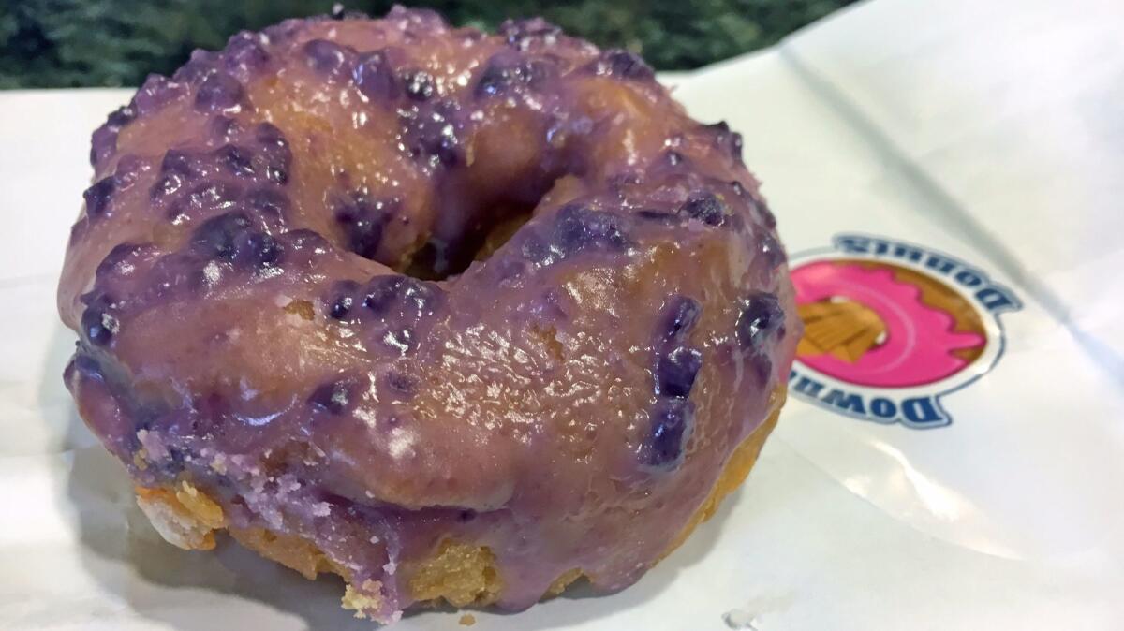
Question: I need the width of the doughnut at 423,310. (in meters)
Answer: 0.088 m

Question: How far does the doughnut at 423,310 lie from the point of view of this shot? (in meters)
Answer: 0.188 m

